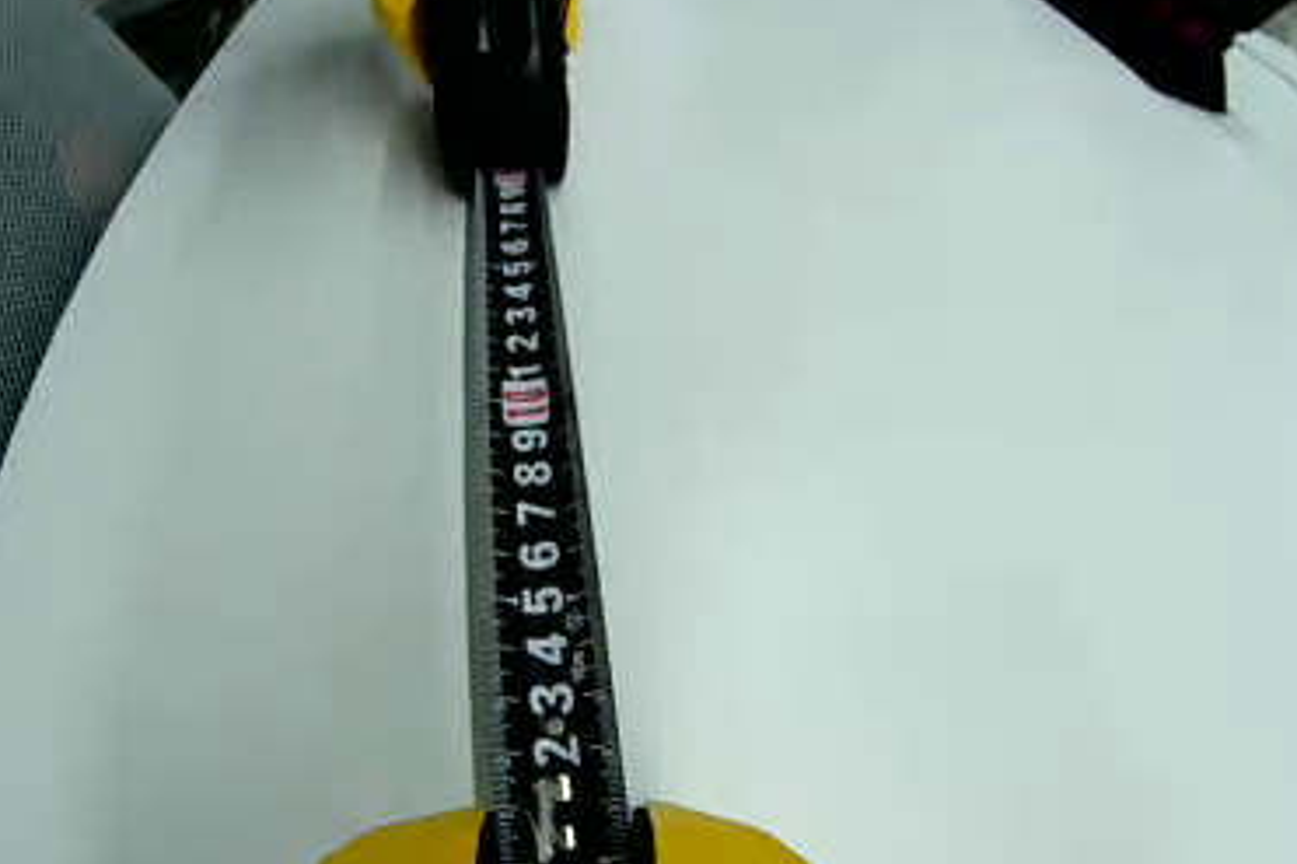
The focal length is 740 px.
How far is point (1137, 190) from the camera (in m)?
0.244
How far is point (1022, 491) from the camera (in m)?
0.165
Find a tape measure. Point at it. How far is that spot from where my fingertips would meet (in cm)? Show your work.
Where the fingertips would meet: pixel (587, 783), depth ≈ 12.5 cm
Tape measure: pixel (550, 778), depth ≈ 11.8 cm
Ahead = object depth − fingertip depth = 11.8 − 12.5 = -0.7 cm
Right of the fingertips ≈ -0.7 cm
Down from the fingertips ≈ -0.5 cm
Straight-line distance = √(ahead² + right² + down²) = √((-0.7)² + (-0.7)² + (-0.5)²) = 1.1 cm
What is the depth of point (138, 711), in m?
0.145
